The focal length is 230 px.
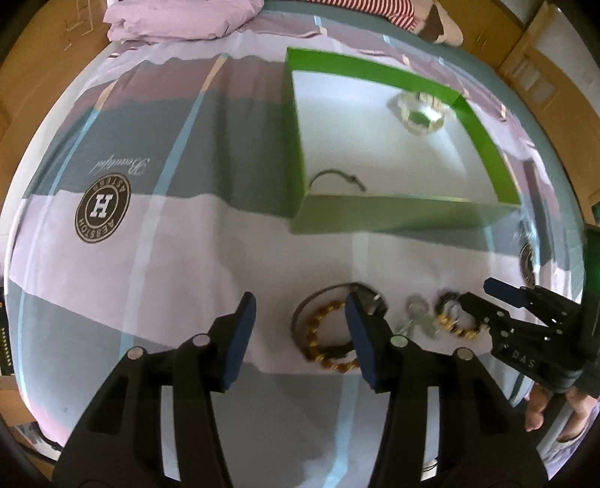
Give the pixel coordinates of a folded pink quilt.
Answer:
[180,18]

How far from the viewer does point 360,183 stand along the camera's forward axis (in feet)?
0.746

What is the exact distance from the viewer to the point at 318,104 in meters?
0.260

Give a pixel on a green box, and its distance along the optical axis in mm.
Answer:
[397,217], 182 mm

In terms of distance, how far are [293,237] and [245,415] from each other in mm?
158

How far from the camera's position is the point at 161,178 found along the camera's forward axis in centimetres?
19.6

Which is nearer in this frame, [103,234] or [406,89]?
[103,234]

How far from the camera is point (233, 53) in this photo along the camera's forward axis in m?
0.288

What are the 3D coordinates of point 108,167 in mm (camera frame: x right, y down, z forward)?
(-222, -82, 189)

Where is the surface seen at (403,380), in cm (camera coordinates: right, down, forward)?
(3.1, 4.3, 5.5)

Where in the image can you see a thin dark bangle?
[337, 176]

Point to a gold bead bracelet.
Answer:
[322, 338]

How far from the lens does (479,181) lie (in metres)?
0.248

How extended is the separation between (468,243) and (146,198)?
0.362 metres

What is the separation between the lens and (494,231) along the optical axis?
24.7cm

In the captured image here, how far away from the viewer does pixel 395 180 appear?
9.35 inches

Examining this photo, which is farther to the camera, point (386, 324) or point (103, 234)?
point (103, 234)

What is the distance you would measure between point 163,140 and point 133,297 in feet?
0.561

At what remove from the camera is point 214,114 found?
0.225 metres

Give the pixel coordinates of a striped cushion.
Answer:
(382, 7)

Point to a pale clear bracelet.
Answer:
(421, 116)

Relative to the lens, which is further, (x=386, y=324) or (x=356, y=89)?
(x=356, y=89)

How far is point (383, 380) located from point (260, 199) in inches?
6.93
